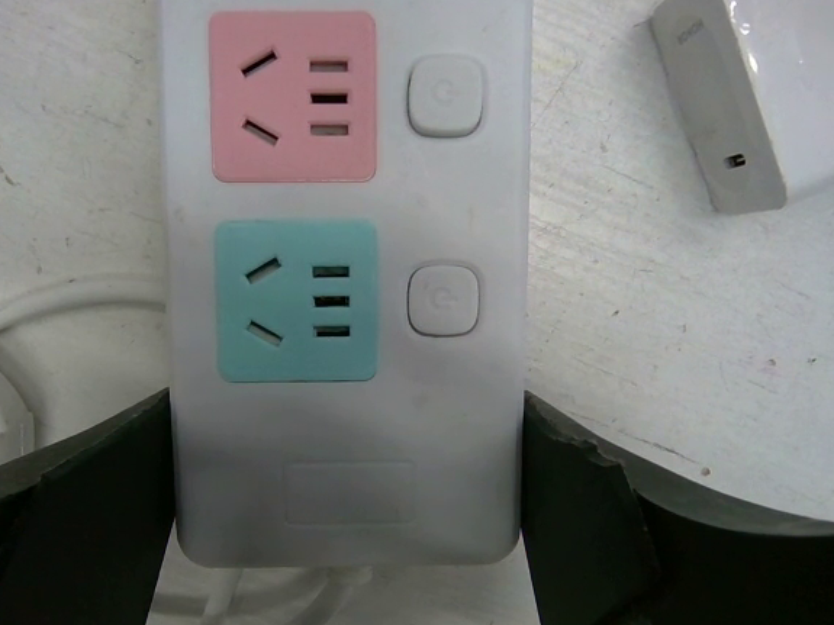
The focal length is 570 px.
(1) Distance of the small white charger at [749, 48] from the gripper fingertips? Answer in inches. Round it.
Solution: 5
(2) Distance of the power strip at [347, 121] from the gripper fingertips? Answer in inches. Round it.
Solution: 3
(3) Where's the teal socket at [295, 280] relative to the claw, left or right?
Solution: left
